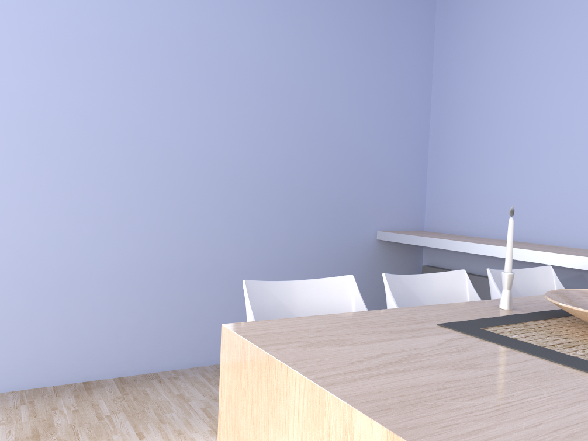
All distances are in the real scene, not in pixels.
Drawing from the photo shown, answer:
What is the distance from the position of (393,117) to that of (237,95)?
124cm

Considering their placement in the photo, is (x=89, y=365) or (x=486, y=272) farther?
(x=486, y=272)

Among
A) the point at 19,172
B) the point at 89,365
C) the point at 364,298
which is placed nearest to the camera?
the point at 19,172

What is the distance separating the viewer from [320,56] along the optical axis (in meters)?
3.47

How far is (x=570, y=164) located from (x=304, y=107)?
1.64m

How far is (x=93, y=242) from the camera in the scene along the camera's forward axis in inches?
112

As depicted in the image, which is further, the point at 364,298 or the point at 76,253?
the point at 364,298

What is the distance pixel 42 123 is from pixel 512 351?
2458 millimetres

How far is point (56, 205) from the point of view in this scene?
2.73 metres

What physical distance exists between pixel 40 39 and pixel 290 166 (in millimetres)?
1590

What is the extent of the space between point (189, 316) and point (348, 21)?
2.23 m

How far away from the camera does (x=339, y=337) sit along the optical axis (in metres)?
1.30

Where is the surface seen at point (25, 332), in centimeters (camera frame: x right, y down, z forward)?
(-140, 58, 269)

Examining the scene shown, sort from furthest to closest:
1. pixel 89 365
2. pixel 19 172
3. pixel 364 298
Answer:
pixel 364 298 > pixel 89 365 > pixel 19 172

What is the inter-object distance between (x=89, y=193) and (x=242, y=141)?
37.6 inches

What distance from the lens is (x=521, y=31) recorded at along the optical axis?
10.8 feet

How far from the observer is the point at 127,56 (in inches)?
113

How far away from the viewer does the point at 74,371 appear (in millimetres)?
2825

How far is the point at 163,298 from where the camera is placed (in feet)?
9.98

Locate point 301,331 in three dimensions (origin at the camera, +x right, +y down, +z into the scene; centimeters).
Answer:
(2, 29, 135)

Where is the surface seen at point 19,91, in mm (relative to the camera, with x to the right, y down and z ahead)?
(-1384, -651, 2615)

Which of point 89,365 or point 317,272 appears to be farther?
point 317,272

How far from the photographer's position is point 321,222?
11.6 ft
